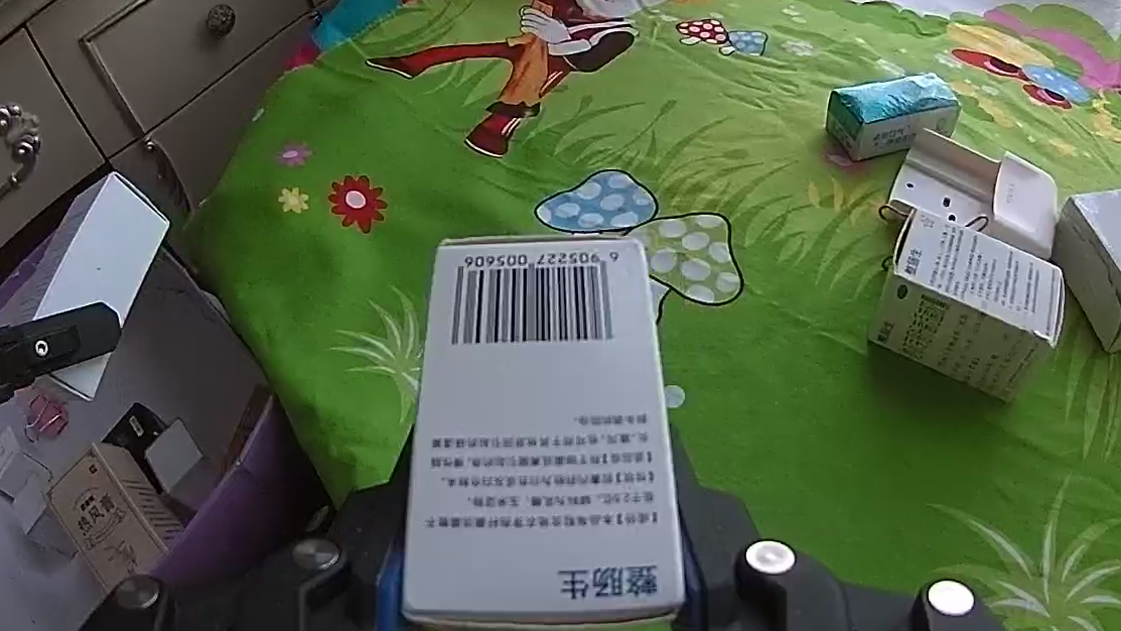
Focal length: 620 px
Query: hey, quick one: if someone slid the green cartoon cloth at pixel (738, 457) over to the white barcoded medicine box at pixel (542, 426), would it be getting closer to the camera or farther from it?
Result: Closer
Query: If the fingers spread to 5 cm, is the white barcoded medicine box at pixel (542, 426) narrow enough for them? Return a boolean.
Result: True
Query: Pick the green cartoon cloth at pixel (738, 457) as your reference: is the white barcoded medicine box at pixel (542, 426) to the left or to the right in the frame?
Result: Left
